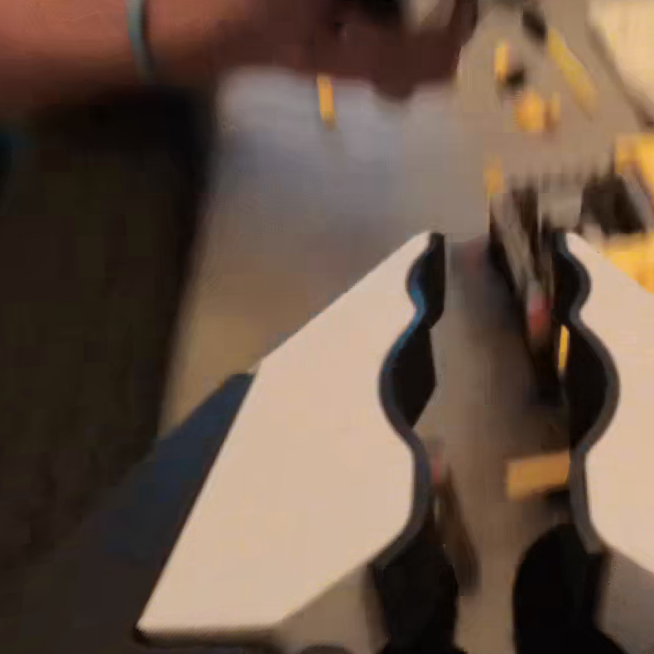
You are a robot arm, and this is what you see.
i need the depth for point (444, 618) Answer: Point (444, 618) has a depth from the camera of 23.7 cm.
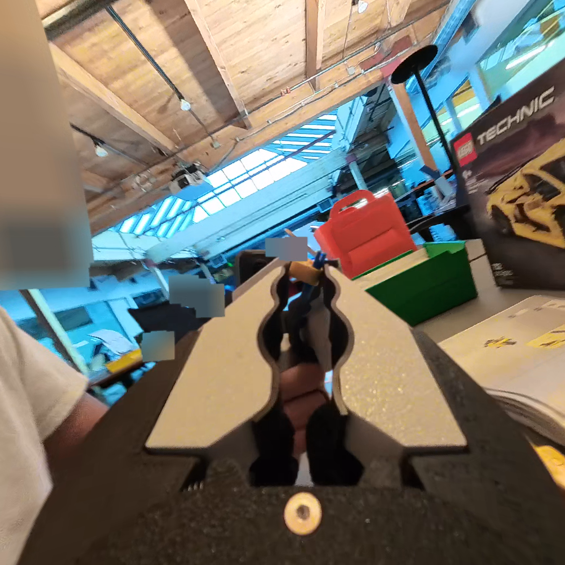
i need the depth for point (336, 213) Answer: Point (336, 213) has a depth from the camera of 108.1 cm.
